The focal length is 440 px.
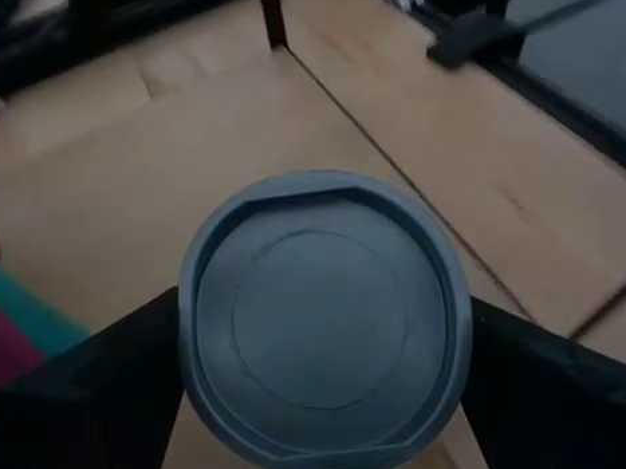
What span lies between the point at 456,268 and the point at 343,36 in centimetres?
27.6

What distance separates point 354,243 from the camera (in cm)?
9.1

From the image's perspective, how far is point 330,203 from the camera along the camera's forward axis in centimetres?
9.2

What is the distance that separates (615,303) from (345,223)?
15.2cm

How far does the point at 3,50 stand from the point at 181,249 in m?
0.30

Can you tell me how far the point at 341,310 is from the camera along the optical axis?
89mm

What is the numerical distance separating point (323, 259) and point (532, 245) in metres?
0.15

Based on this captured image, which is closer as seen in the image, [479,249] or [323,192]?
[323,192]

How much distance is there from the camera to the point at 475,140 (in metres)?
0.24

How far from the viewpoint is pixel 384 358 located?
8.7 centimetres

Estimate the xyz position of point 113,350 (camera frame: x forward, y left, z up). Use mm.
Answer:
(67, 32, -19)

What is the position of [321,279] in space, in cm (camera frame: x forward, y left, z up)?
(9.0, -0.2, -0.9)

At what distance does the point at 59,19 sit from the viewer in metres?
0.33

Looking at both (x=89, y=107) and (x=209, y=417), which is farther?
(x=89, y=107)

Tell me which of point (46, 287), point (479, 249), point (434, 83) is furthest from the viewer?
point (434, 83)

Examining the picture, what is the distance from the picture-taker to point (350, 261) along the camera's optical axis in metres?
0.09

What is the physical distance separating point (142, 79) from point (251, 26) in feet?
0.32

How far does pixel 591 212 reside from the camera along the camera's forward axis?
0.21 m

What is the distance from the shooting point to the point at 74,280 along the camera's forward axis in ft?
0.55

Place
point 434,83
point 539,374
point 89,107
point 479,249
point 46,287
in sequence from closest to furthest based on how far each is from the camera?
point 539,374 → point 46,287 → point 479,249 → point 434,83 → point 89,107

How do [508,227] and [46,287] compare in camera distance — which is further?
[508,227]

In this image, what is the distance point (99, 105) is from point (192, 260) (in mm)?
278

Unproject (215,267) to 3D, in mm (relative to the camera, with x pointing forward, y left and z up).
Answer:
(90, 21, -7)
